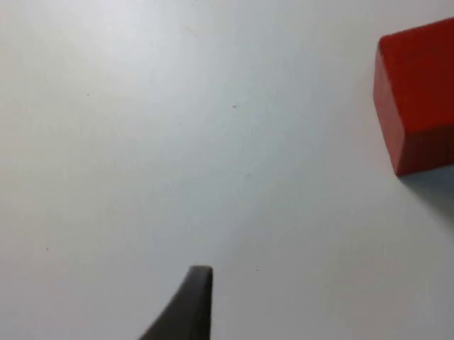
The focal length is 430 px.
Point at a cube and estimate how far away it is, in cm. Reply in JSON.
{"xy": [418, 99], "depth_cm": 17.8}
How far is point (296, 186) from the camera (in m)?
0.234
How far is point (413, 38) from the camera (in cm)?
18.9
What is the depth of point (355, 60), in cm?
25.2
